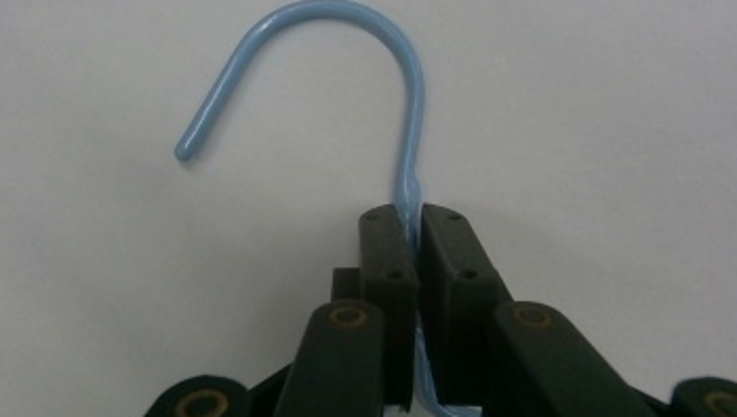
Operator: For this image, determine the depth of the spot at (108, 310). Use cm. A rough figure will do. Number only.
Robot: 11
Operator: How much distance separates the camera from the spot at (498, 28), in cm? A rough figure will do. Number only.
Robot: 12
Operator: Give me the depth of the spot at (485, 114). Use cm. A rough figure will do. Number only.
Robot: 11
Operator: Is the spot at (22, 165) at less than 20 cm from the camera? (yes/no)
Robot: Yes.
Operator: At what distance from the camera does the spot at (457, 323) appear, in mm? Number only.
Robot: 69
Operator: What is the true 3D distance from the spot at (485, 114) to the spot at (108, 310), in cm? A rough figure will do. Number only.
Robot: 10
